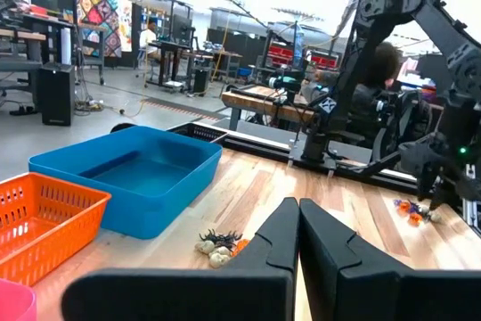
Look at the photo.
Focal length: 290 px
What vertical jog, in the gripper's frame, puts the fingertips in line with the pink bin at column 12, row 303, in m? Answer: down by 0.104 metres
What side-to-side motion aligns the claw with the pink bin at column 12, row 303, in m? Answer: left by 0.192 metres
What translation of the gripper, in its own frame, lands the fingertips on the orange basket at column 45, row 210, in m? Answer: left by 0.306 metres, down by 0.128 metres and forward by 0.227 metres
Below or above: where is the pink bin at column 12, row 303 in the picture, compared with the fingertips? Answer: below
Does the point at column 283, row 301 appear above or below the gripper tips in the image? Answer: below
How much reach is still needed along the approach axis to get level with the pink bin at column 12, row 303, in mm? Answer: approx. 56 millimetres
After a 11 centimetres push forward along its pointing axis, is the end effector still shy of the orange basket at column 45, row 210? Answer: yes
